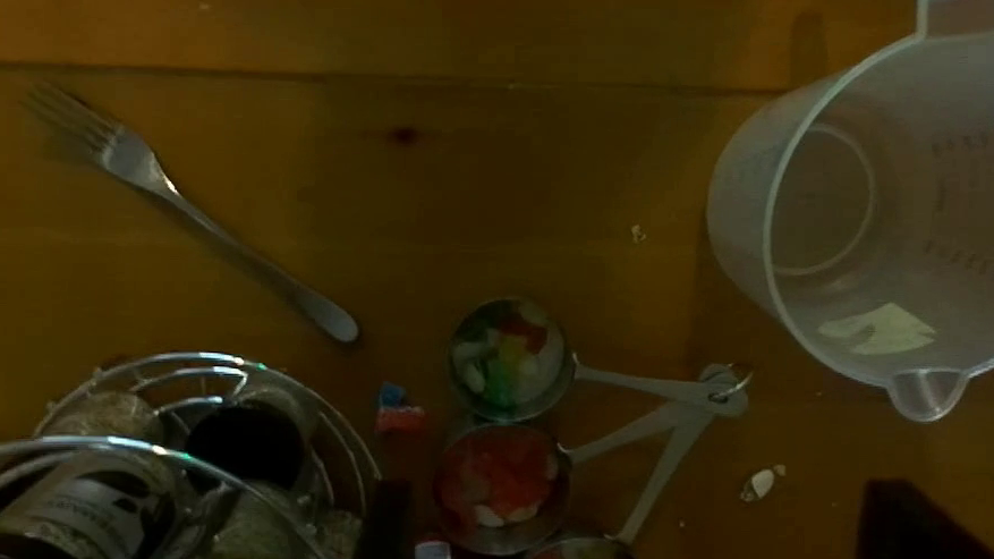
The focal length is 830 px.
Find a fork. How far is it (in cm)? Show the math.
Pixel: (102, 136)
Opposite edges: (32, 87), (357, 325)
Apparent span = sqrt((357 - 32)**2 + (325 - 87)**2) = 403 px
Real span ~ 18.8 cm
Distance = focal length * real span / apparent span = 830 * 18.8 / 403 = 38.7 cm
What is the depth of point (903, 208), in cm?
41.1
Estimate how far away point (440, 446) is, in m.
0.441
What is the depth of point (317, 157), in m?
0.409
